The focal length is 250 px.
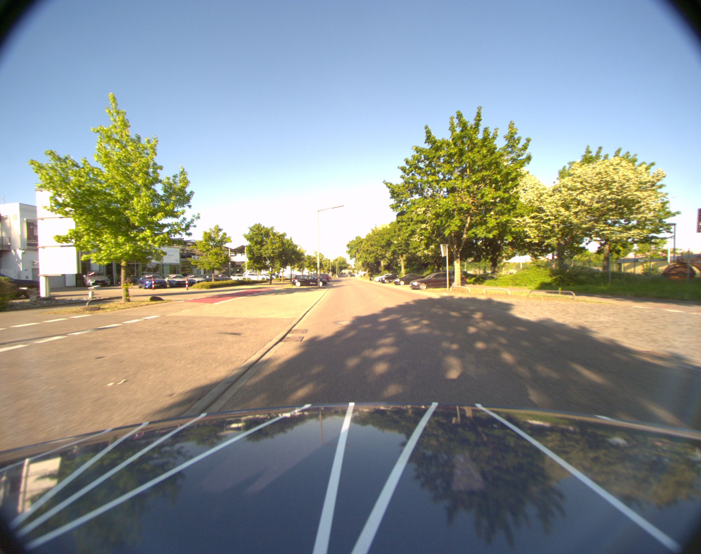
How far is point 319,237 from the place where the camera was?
26.2 m

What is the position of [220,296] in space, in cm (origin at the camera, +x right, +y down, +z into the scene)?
(-923, 115, 1722)

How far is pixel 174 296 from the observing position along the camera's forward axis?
17488mm

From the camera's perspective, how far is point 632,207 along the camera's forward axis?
16.3 meters

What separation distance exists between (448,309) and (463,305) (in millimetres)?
1674

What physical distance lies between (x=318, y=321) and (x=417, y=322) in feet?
11.4

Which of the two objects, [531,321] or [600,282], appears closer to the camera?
[531,321]

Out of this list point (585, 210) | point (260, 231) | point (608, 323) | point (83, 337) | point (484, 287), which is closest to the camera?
point (83, 337)

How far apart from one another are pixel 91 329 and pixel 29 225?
112 ft

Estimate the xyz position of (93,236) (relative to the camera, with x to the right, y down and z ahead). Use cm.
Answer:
(-1166, -196, 1111)

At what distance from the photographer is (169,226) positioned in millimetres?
11609

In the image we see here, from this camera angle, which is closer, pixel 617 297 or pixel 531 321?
pixel 531 321

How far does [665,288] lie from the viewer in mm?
13377

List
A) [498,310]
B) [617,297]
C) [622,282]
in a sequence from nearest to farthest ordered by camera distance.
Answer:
[498,310], [617,297], [622,282]

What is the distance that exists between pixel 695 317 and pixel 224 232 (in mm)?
32504

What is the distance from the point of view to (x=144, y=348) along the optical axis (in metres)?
5.49

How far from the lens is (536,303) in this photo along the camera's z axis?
38.3ft

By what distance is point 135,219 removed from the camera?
1029cm

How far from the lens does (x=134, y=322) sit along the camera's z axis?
8.07m

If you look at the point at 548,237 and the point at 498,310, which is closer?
the point at 498,310

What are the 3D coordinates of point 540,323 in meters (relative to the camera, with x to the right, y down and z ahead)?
(6.21, 1.43, 8.12)

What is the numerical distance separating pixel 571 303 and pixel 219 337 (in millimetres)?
13856

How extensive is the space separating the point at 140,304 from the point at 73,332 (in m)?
5.56
